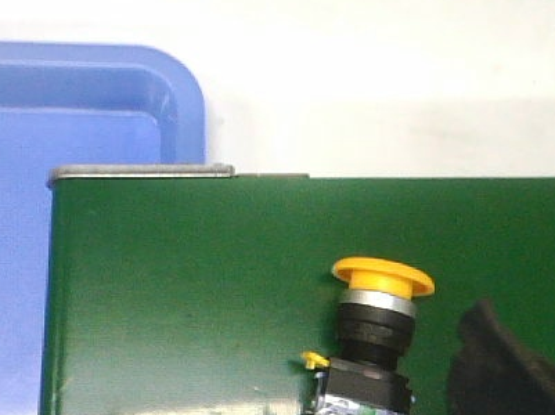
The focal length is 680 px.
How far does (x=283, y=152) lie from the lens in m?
0.370

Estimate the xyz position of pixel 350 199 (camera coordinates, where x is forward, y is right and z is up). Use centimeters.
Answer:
(29.3, 3.1, 0.3)

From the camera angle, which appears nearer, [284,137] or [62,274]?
[62,274]

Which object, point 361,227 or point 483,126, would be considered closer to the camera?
point 361,227

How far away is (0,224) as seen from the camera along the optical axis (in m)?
0.338

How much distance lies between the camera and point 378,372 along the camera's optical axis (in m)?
0.250

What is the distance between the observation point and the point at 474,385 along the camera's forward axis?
3.89 inches

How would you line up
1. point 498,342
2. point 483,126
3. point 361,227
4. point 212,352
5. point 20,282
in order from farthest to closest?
point 483,126
point 20,282
point 361,227
point 212,352
point 498,342

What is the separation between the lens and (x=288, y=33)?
40.0 centimetres

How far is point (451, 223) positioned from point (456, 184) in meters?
0.018

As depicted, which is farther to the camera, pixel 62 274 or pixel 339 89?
pixel 339 89

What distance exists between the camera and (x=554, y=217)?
300mm

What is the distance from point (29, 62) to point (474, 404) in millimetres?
301

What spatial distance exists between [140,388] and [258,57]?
20.9 cm

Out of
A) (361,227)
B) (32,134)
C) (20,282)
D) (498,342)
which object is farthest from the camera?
(32,134)

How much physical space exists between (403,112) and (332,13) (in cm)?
7.6

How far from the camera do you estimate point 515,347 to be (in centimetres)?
9.1

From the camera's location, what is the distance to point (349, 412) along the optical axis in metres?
0.242

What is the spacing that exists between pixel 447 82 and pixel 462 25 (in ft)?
0.135

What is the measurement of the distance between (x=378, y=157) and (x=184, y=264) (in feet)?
0.472

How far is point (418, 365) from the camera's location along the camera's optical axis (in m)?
0.272

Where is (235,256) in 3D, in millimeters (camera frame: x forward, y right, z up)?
(280, -17, -20)

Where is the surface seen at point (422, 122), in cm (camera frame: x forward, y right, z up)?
(38.5, 8.0, 4.7)
